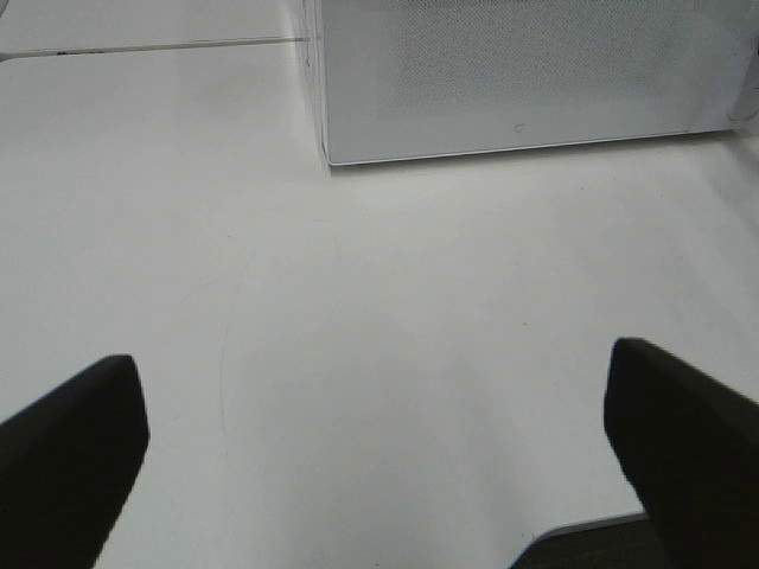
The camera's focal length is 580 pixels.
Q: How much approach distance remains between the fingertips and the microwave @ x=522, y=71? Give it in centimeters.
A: 40 cm
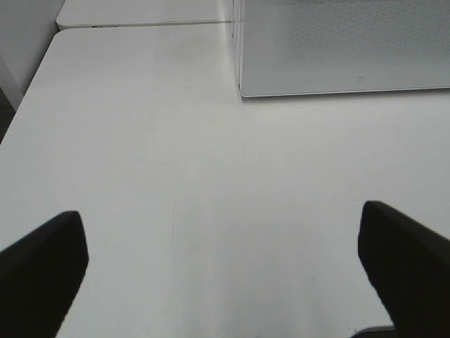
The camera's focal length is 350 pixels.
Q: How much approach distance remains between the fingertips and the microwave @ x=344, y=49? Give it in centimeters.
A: 34 cm
